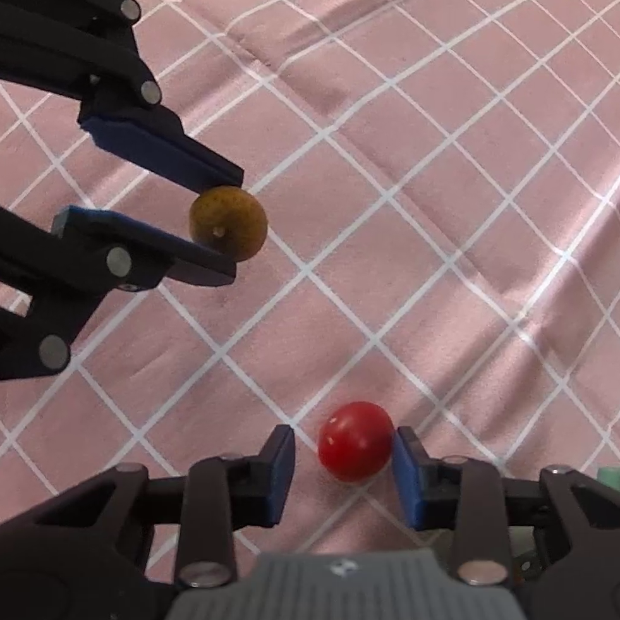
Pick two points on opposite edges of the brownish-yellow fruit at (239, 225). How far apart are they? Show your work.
Physical size ≈ 2.3 cm
Opposite edges: (192, 203), (266, 238)
Size in pixels = √((266 − 192)² + (238 − 203)²) = 82 px
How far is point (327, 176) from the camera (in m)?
0.178
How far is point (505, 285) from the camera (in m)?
0.185
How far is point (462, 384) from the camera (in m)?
0.176
